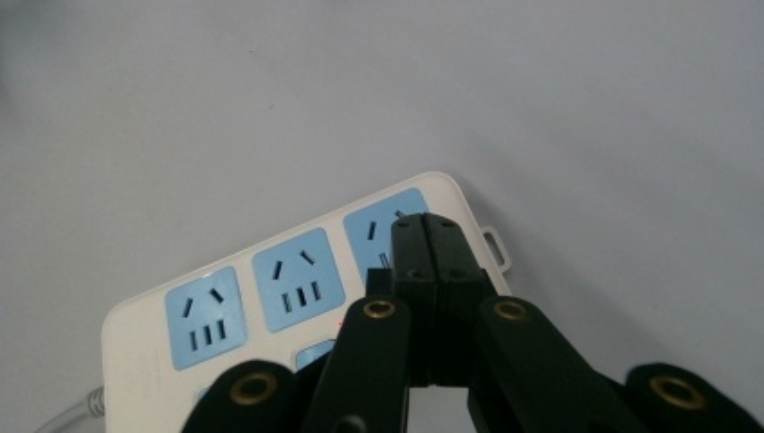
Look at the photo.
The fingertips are 6.6 cm off the work surface.
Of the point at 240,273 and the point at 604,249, the point at 604,249 is lower.
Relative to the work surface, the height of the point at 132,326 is 2.9 cm.
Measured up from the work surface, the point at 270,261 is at 2.9 cm.
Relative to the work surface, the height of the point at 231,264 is 2.9 cm.
